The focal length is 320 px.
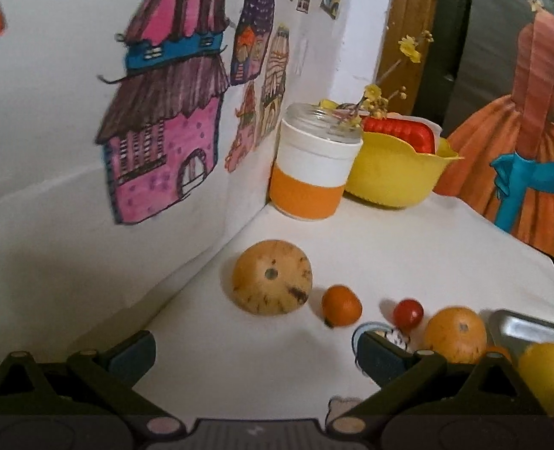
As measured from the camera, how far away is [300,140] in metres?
0.28

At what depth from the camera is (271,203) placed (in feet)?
1.11

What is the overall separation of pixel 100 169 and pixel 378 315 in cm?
21.0

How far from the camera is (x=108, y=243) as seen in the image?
116 mm

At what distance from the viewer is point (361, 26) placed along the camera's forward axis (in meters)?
0.45

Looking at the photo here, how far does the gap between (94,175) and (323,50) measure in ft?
1.20

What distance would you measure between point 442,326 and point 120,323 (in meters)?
0.20

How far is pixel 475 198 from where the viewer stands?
2.311ft

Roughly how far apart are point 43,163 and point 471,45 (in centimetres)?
80.9

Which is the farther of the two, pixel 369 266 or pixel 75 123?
pixel 369 266

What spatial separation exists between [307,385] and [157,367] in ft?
0.28

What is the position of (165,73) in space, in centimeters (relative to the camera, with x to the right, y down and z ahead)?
(-4.3, -6.2, 11.1)

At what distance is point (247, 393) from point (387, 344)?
7.9 centimetres

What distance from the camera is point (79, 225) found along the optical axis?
9.9 centimetres

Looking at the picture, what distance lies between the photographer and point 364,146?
334 mm

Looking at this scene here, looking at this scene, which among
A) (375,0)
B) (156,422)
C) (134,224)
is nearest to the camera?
(156,422)

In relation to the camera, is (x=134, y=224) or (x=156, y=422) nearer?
(x=156, y=422)

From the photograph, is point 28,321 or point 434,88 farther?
point 434,88

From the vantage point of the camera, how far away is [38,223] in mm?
82

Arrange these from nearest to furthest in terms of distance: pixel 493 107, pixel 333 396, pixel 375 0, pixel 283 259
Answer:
pixel 333 396 → pixel 283 259 → pixel 375 0 → pixel 493 107

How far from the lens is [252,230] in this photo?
0.29 meters

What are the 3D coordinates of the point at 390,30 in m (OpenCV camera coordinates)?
(0.193, -0.328, 0.433)

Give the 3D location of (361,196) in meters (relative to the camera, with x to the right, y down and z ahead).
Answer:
(0.105, -0.037, 0.386)
